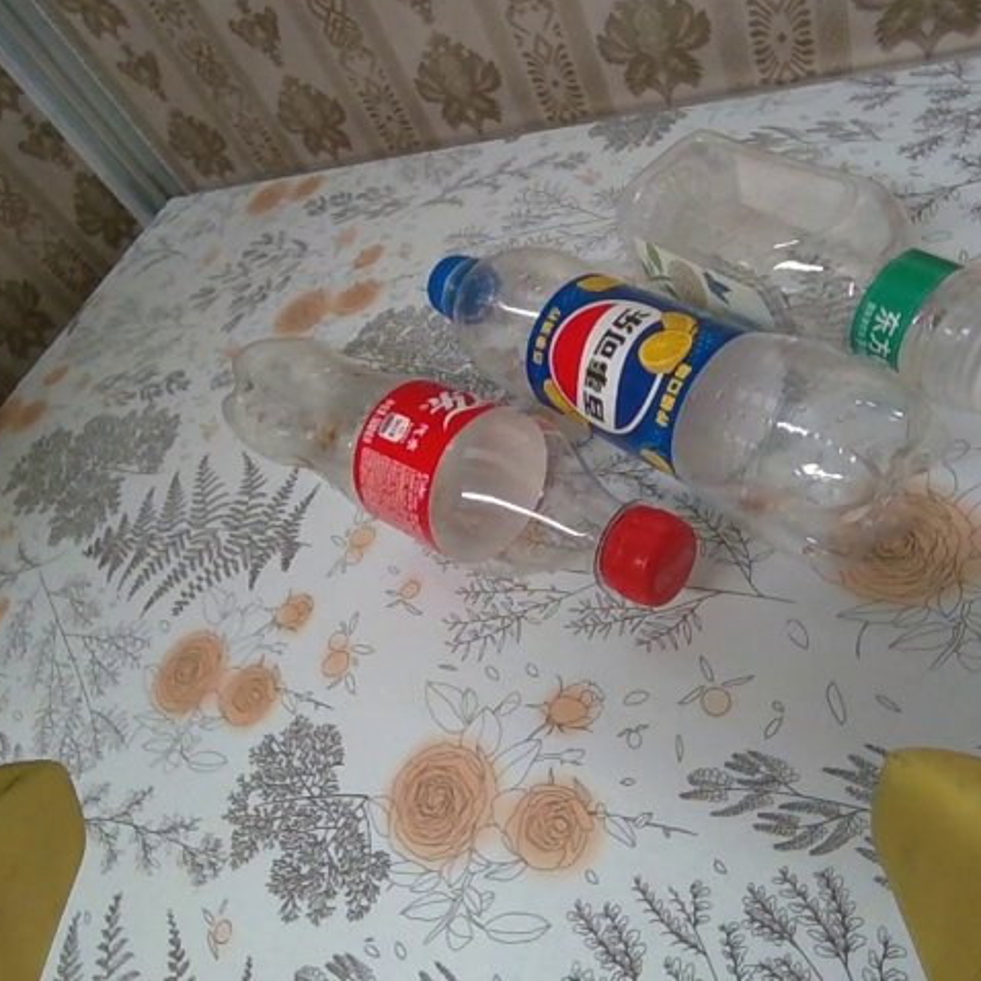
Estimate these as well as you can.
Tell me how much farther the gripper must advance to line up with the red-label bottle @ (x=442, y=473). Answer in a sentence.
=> The axial distance from the jaws to the red-label bottle @ (x=442, y=473) is 18.4 centimetres.
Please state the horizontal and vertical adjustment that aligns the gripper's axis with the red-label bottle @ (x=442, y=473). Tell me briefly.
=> You'd move 0.9 centimetres left and 4.1 centimetres down.
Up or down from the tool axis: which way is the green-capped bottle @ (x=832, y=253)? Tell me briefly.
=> Go up.
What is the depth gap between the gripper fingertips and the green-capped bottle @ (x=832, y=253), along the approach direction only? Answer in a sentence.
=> Measured along the approach axis, the fingertips are short of the green-capped bottle @ (x=832, y=253) by 20.8 centimetres.
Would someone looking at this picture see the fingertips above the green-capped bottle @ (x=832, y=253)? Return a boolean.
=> False.
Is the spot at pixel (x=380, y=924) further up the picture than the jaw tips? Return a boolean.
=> False.
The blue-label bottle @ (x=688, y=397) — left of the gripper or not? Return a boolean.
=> false
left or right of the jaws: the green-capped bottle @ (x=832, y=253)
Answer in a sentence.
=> To line up with the green-capped bottle @ (x=832, y=253), the gripper must shift right.
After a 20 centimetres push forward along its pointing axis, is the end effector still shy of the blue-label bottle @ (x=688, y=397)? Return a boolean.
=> false
